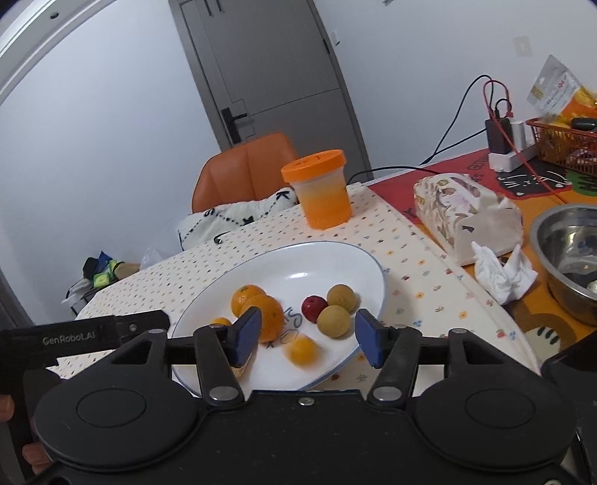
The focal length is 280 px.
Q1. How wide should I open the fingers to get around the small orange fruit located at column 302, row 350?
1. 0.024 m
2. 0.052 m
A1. 1

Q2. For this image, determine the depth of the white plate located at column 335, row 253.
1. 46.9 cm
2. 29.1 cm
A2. 2

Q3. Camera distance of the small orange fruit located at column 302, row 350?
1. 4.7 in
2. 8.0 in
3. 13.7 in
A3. 2

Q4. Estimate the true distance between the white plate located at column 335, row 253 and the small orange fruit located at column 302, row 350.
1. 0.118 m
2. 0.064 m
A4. 1

